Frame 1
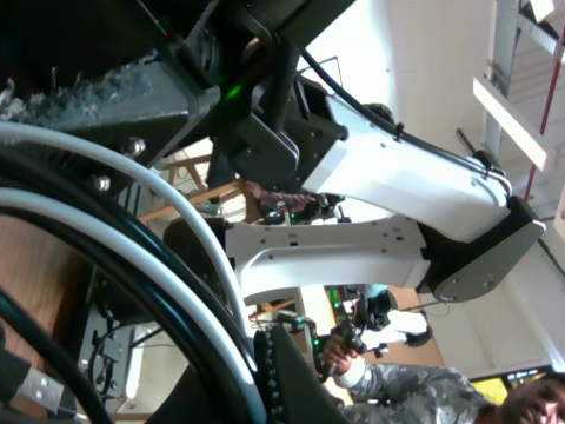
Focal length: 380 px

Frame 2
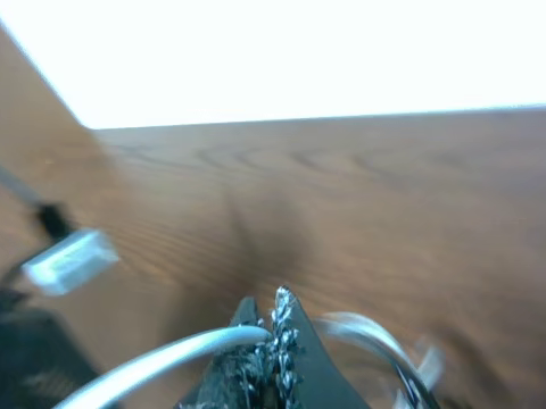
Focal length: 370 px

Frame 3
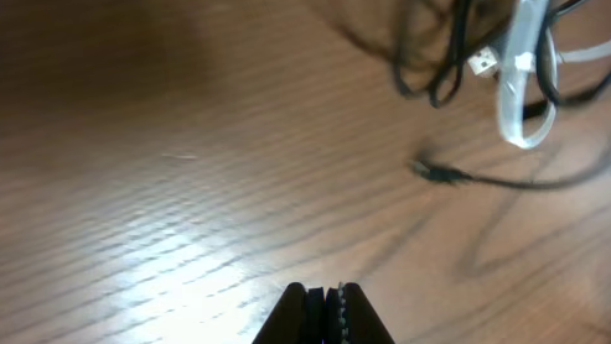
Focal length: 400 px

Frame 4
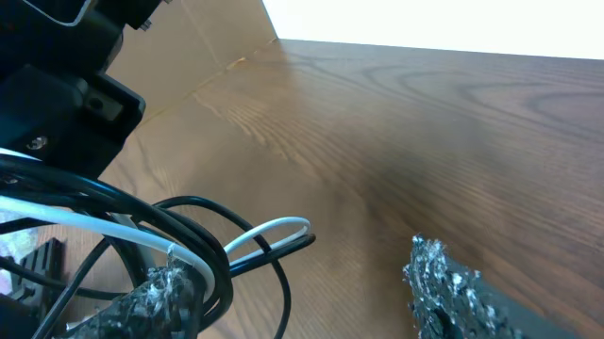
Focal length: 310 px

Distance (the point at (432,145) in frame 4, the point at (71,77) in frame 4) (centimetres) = 37
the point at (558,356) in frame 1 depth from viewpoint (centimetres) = 400
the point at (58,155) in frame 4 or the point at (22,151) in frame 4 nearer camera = point at (22,151) in frame 4
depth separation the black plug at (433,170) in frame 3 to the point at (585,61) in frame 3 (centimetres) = 3
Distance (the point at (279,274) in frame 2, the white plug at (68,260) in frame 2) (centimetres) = 23
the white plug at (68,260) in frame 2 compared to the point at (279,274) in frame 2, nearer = white plug at (68,260) in frame 2
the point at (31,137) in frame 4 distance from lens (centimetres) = 11
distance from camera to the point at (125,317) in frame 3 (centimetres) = 17
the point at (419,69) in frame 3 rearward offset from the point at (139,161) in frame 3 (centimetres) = 4
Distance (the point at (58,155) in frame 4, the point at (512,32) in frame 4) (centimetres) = 55
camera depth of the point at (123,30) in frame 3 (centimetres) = 15
